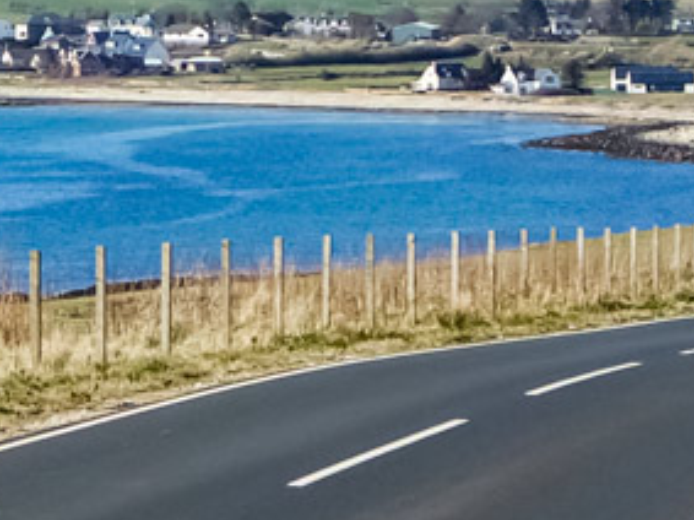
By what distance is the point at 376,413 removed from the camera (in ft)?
93.1

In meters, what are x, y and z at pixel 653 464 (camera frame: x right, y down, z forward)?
(2.16, 1.49, 24.67)

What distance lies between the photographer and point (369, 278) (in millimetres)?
43435

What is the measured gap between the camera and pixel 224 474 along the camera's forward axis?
2377 cm

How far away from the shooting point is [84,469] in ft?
79.0

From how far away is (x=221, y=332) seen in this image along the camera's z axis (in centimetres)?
3922

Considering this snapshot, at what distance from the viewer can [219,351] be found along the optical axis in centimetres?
3595

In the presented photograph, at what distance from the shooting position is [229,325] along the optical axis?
39214 millimetres

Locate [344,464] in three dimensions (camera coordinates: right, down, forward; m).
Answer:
(-0.03, 1.50, 24.43)

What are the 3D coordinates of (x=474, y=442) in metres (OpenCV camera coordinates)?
(0.94, 1.41, 25.92)

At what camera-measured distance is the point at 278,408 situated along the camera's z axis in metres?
28.9

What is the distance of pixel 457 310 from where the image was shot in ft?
145
